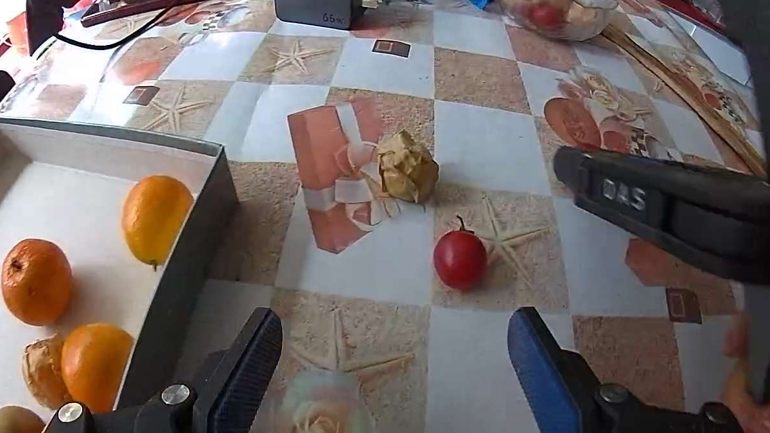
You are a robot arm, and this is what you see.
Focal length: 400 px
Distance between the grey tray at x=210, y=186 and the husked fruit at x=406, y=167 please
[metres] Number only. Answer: 0.084
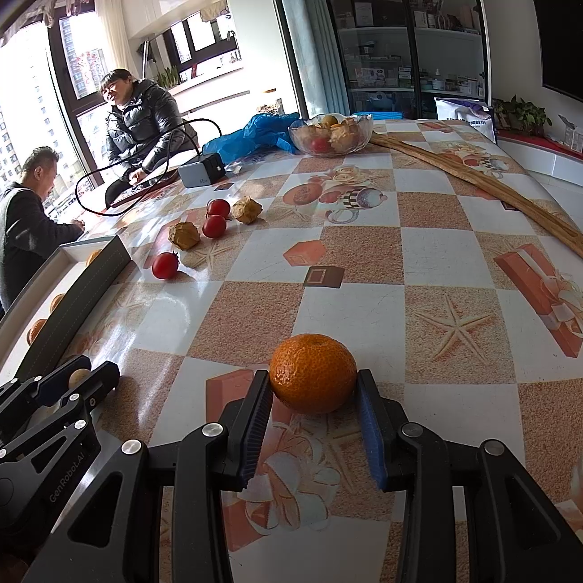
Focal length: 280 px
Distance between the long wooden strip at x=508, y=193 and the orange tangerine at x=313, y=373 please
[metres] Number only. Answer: 0.266
